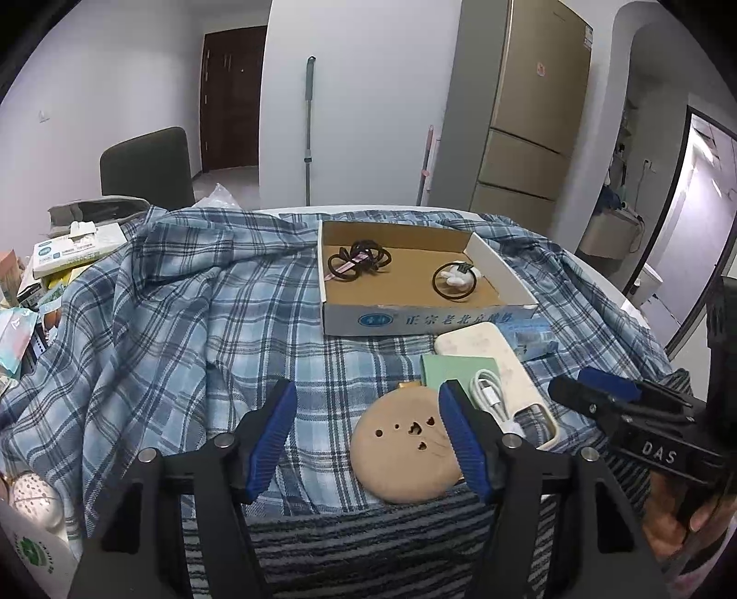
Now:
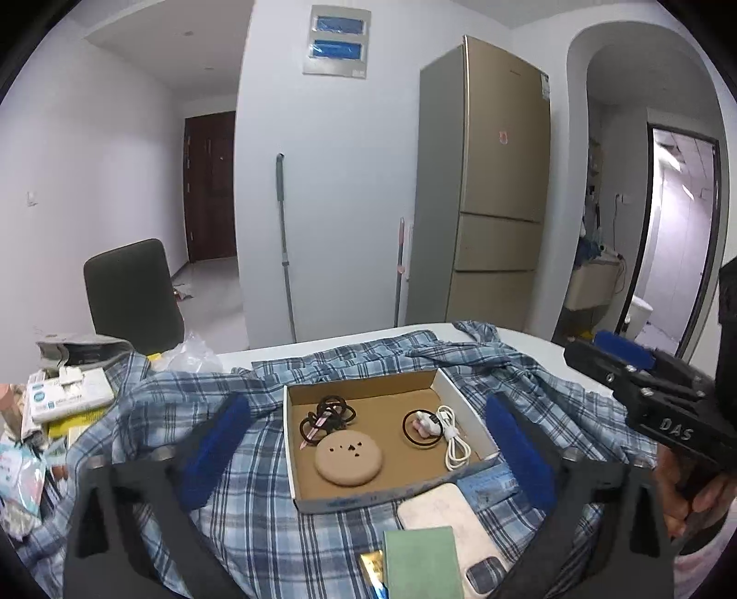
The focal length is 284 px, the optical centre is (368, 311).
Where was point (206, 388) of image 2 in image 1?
[233, 220]
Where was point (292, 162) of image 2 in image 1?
[324, 68]
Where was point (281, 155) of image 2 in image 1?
[313, 58]
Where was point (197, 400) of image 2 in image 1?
[223, 228]
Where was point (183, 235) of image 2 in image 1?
[197, 145]
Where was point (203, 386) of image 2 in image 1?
[230, 218]
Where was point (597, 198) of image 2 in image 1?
[626, 157]
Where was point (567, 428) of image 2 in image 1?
[591, 316]
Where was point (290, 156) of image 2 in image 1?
[322, 61]
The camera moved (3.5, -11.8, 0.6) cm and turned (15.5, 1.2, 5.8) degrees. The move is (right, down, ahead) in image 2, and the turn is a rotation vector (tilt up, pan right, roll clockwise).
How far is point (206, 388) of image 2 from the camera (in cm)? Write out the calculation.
In image 1: (233, 220)
Lens distortion: too large to triangulate
Estimated depth ≈ 34.1 cm
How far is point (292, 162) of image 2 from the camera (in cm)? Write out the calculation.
In image 1: (324, 68)
Lens distortion: too large to triangulate
Estimated depth ≈ 121.1 cm
